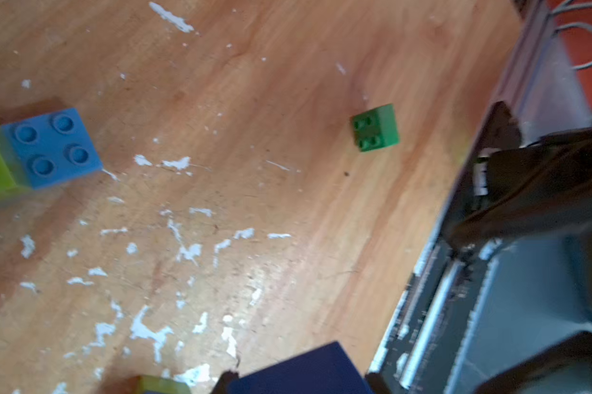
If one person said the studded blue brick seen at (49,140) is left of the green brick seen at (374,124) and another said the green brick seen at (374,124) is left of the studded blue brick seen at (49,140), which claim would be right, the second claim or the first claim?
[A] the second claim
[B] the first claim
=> B
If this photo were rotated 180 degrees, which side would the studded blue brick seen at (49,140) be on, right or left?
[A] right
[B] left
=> A
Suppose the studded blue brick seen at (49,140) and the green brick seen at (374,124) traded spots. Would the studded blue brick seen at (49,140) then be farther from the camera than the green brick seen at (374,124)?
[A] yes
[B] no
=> A
